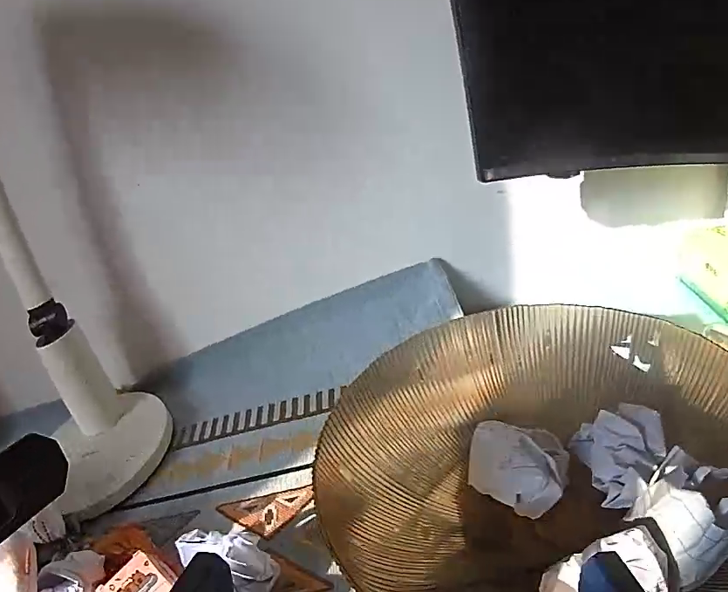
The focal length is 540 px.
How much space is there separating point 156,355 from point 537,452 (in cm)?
38.2

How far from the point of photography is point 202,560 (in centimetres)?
10.1

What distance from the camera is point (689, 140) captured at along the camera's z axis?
33.7cm

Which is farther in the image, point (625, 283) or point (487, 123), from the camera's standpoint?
point (625, 283)

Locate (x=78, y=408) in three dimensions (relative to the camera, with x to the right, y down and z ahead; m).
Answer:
(-0.257, 0.087, 0.424)

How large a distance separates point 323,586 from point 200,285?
296mm

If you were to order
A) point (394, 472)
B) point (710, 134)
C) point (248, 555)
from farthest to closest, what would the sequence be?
1. point (710, 134)
2. point (394, 472)
3. point (248, 555)

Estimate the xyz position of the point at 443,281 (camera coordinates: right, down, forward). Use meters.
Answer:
(0.069, -0.014, 0.472)

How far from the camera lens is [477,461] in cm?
27.8

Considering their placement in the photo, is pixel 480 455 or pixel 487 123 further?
pixel 487 123

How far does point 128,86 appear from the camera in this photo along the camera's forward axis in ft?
1.289

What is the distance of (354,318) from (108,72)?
309 millimetres

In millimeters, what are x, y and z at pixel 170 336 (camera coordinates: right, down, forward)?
(-186, 32, 493)

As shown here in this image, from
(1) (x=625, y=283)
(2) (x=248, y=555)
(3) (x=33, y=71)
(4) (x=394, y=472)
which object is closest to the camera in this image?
(2) (x=248, y=555)

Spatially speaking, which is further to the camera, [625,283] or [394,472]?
[625,283]

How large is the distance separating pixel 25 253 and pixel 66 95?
137 millimetres

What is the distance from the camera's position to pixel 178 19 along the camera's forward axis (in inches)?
14.77

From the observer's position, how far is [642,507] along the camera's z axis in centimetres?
21.7

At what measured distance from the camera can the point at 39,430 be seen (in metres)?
0.485

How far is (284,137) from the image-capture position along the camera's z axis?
1.404ft

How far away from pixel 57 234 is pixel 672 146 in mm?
511

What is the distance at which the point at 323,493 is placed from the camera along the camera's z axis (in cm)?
24.1

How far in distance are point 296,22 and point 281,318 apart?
264mm
